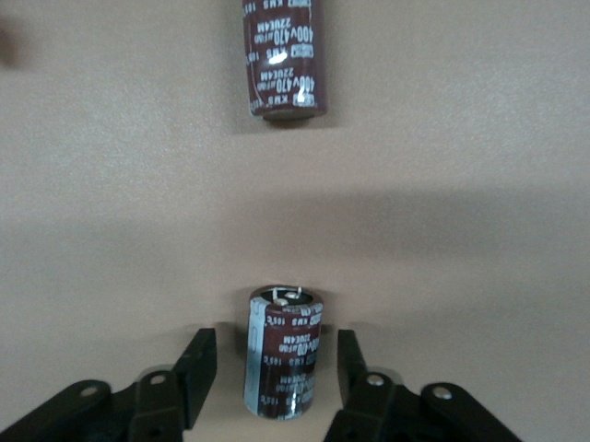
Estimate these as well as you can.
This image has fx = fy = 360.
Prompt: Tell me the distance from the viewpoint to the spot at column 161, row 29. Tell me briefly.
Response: Estimated at 146 mm.

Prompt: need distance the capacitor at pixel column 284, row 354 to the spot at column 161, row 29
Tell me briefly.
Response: It comes to 141 mm.

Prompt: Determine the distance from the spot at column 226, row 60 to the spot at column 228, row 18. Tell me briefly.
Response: About 17 mm.

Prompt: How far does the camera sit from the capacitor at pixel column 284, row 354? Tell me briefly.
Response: Close to 135 mm.

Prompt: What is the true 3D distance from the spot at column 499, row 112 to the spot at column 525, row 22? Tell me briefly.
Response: Roughly 37 mm.

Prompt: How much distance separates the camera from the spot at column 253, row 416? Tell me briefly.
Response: It's about 170 mm away.

